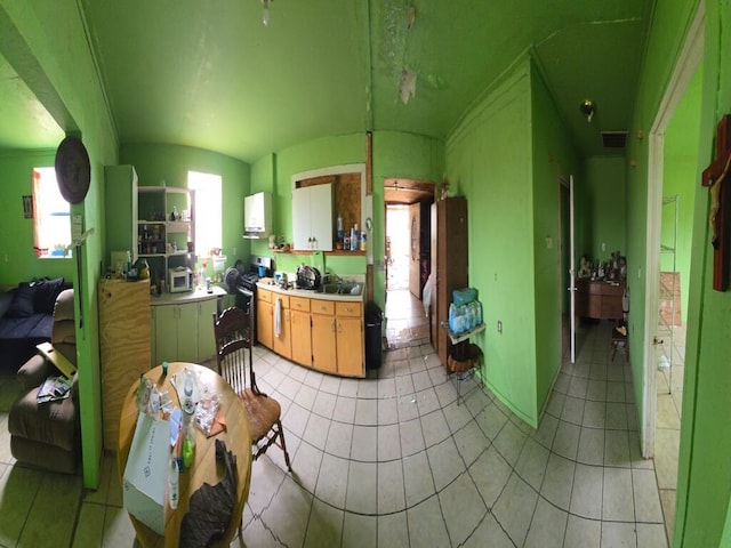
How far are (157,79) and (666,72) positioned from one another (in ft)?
8.54

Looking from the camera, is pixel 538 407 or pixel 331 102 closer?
pixel 538 407

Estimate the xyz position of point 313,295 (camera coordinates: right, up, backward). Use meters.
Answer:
(-0.46, -0.19, -2.49)

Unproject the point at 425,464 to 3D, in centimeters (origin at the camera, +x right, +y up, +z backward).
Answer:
(22, -71, -104)

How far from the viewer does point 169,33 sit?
1.38 m

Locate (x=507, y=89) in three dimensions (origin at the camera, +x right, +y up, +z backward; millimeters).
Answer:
(792, 1027, -1554)

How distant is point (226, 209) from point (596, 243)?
4.60 m

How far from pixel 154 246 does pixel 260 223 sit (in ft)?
3.50

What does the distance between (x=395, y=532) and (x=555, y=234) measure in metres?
1.95

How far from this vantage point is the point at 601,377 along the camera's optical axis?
1823 millimetres

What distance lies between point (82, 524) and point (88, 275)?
115 centimetres

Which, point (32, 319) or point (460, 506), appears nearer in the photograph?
point (460, 506)

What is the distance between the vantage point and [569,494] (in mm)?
909

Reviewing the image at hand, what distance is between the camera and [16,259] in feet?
10.5

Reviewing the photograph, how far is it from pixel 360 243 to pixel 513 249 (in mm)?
1457

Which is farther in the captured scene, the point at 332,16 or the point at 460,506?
the point at 332,16

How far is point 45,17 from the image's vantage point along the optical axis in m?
0.96

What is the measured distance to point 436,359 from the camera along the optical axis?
1.91 meters

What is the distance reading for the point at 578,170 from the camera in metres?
3.03

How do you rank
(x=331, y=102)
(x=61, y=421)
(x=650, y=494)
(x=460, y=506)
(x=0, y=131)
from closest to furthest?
(x=460, y=506) → (x=650, y=494) → (x=61, y=421) → (x=331, y=102) → (x=0, y=131)

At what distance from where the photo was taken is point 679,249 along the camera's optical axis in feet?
9.63

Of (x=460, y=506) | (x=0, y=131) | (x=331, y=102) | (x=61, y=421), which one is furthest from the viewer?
(x=0, y=131)

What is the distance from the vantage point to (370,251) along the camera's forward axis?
272cm
